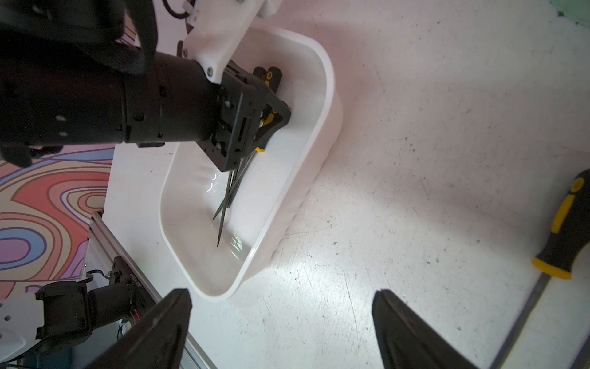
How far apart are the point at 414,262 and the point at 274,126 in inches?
7.26

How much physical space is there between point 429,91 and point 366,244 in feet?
0.446

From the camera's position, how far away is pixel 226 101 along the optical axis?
0.155 meters

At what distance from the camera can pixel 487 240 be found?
5.89 inches

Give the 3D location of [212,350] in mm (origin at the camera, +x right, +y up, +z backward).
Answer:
(-103, -216, -288)

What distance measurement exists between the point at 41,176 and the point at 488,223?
77.8 centimetres

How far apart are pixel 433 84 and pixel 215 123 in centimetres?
18.5

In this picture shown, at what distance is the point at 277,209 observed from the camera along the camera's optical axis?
17.0 centimetres

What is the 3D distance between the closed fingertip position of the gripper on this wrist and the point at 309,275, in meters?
0.133

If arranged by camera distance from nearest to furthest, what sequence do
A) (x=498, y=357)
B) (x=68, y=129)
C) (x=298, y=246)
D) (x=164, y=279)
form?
(x=68, y=129)
(x=498, y=357)
(x=298, y=246)
(x=164, y=279)

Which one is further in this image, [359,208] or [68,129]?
[359,208]

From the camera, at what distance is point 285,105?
0.757 ft

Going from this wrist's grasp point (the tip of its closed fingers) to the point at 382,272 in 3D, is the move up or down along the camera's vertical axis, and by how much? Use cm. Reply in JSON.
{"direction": "down", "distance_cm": 2.2}

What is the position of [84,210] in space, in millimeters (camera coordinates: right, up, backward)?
(-538, -64, -550)

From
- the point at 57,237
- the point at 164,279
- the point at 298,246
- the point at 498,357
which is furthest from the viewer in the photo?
the point at 57,237

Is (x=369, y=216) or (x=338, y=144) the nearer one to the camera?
(x=369, y=216)

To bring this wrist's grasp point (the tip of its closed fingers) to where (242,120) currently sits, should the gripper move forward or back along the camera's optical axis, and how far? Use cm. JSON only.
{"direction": "forward", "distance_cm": 6.3}

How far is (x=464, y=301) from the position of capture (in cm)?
15.3

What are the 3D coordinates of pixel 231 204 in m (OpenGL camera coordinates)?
(-0.075, -0.025, -0.287)

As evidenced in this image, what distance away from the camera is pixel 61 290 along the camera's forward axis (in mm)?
325

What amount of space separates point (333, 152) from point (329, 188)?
3.6 cm

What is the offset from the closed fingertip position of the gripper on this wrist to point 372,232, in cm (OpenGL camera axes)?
(7.9, 1.0, -9.5)

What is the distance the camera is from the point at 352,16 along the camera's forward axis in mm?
216

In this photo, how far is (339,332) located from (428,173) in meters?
0.159

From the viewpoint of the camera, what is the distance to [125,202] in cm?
46.8

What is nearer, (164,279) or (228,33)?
(228,33)

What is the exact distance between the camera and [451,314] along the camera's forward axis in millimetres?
156
